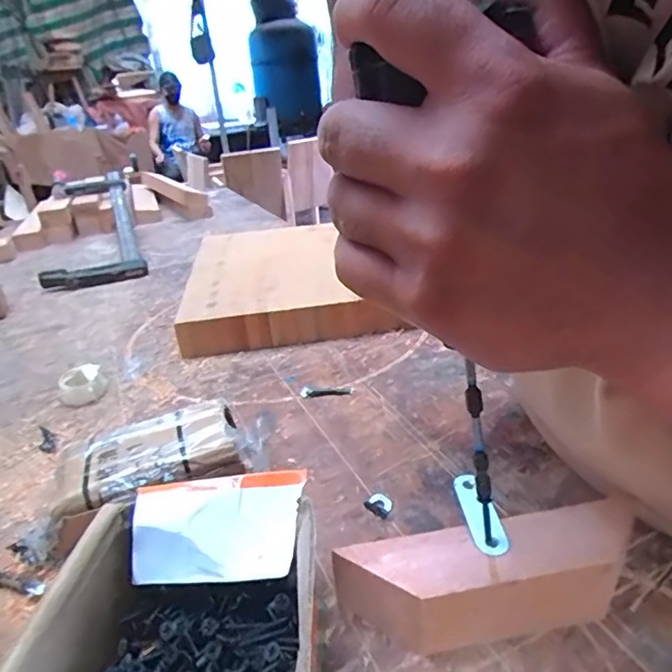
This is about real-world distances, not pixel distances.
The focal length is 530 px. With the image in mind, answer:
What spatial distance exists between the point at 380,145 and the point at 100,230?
1.115 metres

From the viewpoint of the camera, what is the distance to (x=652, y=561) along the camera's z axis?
0.286 meters

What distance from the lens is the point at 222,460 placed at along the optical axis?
33.2 centimetres

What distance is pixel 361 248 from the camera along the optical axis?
170 millimetres

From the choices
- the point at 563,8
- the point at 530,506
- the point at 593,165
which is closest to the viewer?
the point at 593,165

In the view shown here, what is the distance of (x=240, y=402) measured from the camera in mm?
461

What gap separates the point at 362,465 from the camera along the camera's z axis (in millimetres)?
376

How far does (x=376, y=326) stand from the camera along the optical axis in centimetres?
55.6

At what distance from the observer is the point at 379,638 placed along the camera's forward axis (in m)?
0.258

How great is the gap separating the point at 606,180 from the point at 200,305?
474 mm

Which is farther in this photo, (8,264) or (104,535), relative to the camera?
(8,264)

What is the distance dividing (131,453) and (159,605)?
0.354 ft

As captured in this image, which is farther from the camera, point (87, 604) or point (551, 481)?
point (551, 481)

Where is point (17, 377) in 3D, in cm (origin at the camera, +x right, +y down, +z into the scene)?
(-32.7, 4.2, 53.9)

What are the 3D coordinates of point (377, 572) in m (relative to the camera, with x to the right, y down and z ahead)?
(0.019, 0.111, 0.247)

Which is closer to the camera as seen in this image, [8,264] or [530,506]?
[530,506]

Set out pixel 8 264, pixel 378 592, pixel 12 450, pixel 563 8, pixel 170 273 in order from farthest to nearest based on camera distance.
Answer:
pixel 8 264
pixel 170 273
pixel 12 450
pixel 378 592
pixel 563 8

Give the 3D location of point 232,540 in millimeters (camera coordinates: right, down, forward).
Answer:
(-50, 99, 254)

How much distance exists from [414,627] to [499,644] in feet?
0.142

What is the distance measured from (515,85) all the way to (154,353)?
0.499m

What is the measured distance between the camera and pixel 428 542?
26.0cm

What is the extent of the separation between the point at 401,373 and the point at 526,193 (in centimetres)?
35.2

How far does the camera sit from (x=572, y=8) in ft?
0.525
